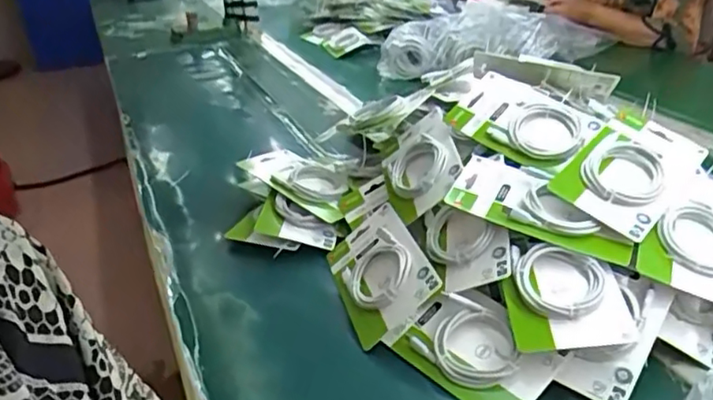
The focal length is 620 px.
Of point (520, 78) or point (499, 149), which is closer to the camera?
point (499, 149)

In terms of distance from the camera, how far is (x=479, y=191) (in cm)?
67.3

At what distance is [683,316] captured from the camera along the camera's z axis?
0.580 metres

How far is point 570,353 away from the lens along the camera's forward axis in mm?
538

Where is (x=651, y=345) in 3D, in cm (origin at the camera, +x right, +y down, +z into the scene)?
(26.5, 13.1, 55.4)

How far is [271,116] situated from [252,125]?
0.102 m

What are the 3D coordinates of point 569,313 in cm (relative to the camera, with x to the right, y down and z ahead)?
(18.6, 10.0, 54.1)

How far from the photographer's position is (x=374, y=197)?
774mm

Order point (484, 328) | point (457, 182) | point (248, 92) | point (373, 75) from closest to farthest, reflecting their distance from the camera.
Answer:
point (484, 328)
point (457, 182)
point (248, 92)
point (373, 75)

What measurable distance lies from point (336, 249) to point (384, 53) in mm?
834

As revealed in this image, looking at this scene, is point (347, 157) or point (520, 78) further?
point (347, 157)

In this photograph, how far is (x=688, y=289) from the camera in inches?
22.14

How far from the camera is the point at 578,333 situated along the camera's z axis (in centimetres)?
54.0

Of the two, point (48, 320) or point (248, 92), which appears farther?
point (248, 92)

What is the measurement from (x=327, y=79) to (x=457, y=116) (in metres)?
0.815

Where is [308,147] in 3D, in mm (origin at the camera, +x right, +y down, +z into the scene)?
(-81, -89, 1051)

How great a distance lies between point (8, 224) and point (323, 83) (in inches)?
52.85

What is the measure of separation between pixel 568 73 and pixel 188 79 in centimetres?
111.8

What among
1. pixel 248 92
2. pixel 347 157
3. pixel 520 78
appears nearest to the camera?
pixel 520 78

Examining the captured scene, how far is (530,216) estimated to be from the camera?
0.610m

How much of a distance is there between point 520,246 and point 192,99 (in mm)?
1167

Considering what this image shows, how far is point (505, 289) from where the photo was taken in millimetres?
592

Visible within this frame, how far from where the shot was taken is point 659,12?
1.999 metres
